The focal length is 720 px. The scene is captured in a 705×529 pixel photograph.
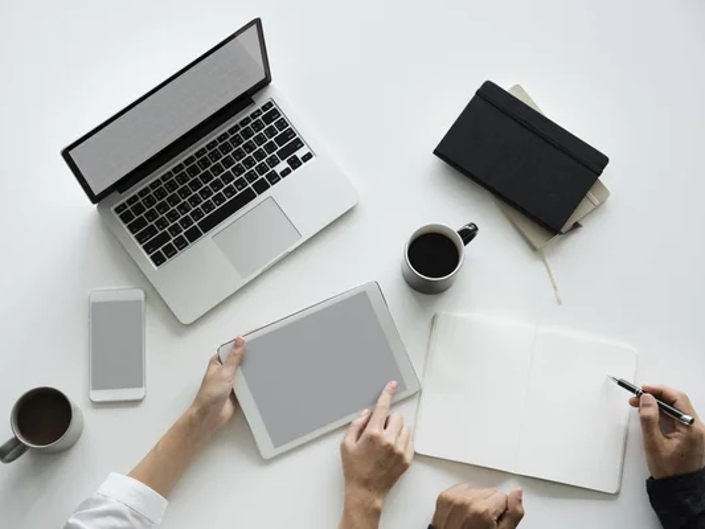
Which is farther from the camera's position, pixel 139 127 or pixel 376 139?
pixel 376 139

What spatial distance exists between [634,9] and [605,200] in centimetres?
37

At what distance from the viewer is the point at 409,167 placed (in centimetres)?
123

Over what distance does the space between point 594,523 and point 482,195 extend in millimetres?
562

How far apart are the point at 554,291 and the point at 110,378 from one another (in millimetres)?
743

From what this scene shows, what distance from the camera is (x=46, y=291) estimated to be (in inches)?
46.1

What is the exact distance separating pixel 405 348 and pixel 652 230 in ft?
1.55

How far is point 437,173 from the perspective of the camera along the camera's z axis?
1234 millimetres

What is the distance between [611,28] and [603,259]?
425 mm

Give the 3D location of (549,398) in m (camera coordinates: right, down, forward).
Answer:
(0.32, 0.22, 1.16)

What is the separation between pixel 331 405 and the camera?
115 cm

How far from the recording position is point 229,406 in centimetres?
113

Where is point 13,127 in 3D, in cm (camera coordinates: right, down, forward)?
(-58, -23, 121)

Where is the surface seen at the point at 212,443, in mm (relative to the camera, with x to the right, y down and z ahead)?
(-225, 287, 1143)

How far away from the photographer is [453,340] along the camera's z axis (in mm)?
1176

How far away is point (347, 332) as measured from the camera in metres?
1.16

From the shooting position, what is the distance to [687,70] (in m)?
1.28

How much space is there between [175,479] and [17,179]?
0.57 metres

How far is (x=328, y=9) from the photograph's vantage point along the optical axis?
4.21 feet
